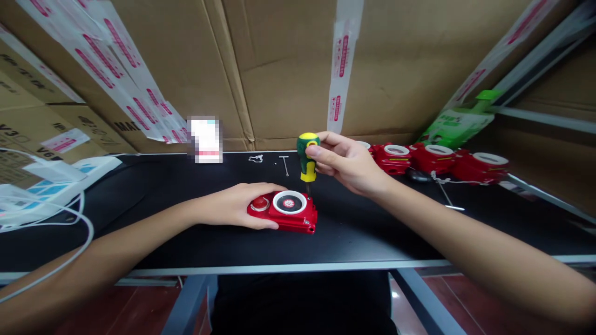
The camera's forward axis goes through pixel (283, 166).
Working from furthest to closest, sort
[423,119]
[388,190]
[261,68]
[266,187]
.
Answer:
[423,119] > [261,68] > [266,187] > [388,190]

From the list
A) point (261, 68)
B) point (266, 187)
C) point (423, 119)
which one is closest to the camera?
point (266, 187)

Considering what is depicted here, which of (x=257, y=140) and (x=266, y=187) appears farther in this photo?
(x=257, y=140)

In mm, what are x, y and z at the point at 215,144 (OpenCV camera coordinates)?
(-202, -87, 430)

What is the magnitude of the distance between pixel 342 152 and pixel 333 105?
0.267 metres

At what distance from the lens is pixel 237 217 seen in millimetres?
214

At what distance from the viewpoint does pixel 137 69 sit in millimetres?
310

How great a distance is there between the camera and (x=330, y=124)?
0.431 metres

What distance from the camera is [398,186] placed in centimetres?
18.8

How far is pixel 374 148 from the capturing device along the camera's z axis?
1.359 feet

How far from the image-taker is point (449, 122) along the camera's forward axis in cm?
37.4

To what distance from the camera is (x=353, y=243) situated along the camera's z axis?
0.789ft

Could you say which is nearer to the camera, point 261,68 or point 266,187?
point 266,187

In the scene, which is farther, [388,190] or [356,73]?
[356,73]

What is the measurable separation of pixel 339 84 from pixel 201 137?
40.7 centimetres

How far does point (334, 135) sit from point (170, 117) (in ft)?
1.462

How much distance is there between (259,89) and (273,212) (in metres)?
0.371

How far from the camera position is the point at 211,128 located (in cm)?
42.3

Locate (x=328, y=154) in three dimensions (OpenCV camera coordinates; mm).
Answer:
(51, -20, 166)

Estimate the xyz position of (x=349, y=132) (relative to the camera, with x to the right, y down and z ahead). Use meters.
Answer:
(0.205, -0.140, 0.450)

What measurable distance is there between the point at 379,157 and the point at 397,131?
0.180 meters

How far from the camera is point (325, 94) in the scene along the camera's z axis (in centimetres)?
36.6

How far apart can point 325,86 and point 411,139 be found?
0.391 metres
